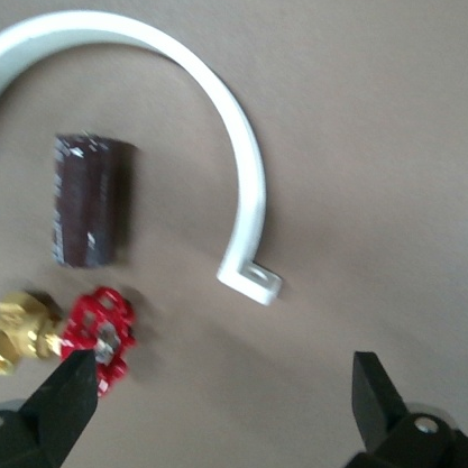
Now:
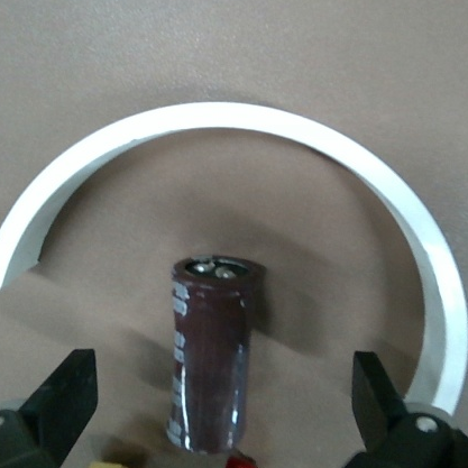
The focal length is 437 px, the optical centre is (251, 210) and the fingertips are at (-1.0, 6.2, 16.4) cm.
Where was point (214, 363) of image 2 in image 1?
[81, 198]
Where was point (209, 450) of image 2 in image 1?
[77, 263]
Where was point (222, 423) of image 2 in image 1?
[87, 245]
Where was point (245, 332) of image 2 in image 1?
[104, 178]
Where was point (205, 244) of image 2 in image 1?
[96, 129]
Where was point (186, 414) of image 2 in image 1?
[62, 238]
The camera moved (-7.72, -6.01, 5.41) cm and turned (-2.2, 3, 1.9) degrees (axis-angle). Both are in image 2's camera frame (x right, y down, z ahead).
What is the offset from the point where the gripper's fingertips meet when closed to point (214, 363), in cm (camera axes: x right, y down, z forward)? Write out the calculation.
Same point in image 1: (81, 198)
Lens distortion: small
With the camera's turn undone = (81, 198) rotated by (2.2, -3, -1.9) degrees = (53, 187)
Parallax in y = 187 - 363 = -176 px
Pixels from centre = 187 - 210 = -23 px
Depth = (focal length · move down - pixels from centre · move ahead) / parallax = (437 · (-6.01) - (-23) · 5.41) / (-176) = (-2626.37 - (-124.43)) / (-176) = -2501.94 / (-176) = 14.2 cm
Right of the camera = (x - centre x) · depth / focal length = (214 - 251) · 14.2 / 437 = -1.2 cm
Down from the camera = (y - centre y) · depth / focal length = (363 - 210) · 14.2 / 437 = 5.0 cm
Offset = (right, down, depth) - fingertips = (-1.2, 5.0, 14.2) - (-1.0, 6.2, 16.4) = (-0.2, -1.2, -2.2) cm
Between the fingers? maybe
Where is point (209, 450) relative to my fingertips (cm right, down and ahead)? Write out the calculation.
Same point in image 1: (77, 263)
Lens distortion: small
With the camera's turn undone = (77, 263) rotated by (2.2, -3, -1.9) degrees = (52, 253)
Parallax in y = 253 - 450 = -197 px
Pixels from centre = 253 - 210 = 43 px
Depth = (focal length · move down - pixels from centre · move ahead) / parallax = (437 · (-6.01) - 43 · 5.41) / (-197) = (-2626.37 - 232.63) / (-197) = -2859 / (-197) = 14.5 cm
Right of the camera = (x - centre x) · depth / focal length = (209 - 251) · 14.5 / 437 = -1.4 cm
Down from the camera = (y - centre y) · depth / focal length = (450 - 210) · 14.5 / 437 = 8.0 cm
Offset = (right, down, depth) - fingertips = (-1.4, 8.0, 14.5) - (-1.0, 6.2, 16.4) = (-0.4, 1.8, -1.9) cm
Between the fingers? maybe
